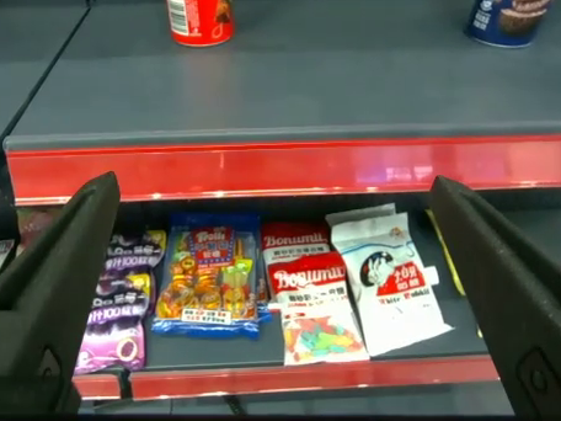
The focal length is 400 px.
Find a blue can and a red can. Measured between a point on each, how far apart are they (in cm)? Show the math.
Blue can: at (513, 1), depth ≈ 37.1 cm
Red can: at (196, 32), depth ≈ 40.1 cm
Gap in the image plane ≈ 30.2 cm
Depth gap = 40.1 - 37.1 = 3.0 cm
Total distance = √(gap in the image plane² + depth gap²) = √(30.2² + 3.0²) = 30.3 cm
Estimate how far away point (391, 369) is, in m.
0.62
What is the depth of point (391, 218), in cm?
71.4
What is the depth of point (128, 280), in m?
0.68
